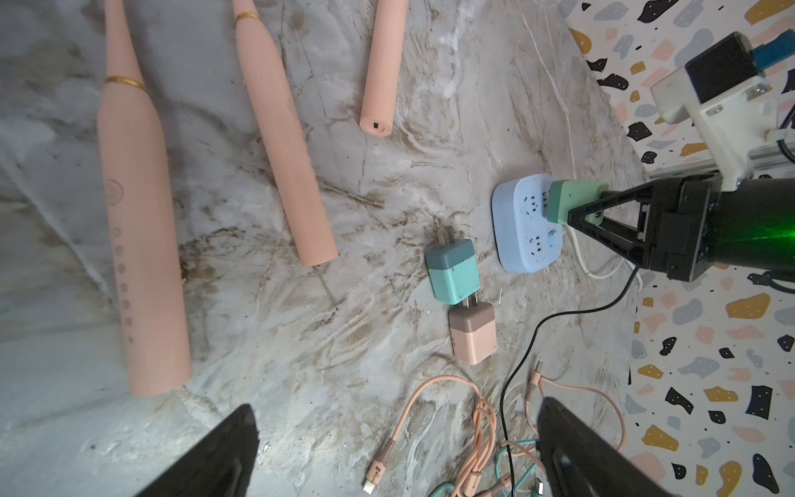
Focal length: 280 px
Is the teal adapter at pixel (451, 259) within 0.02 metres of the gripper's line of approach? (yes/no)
no
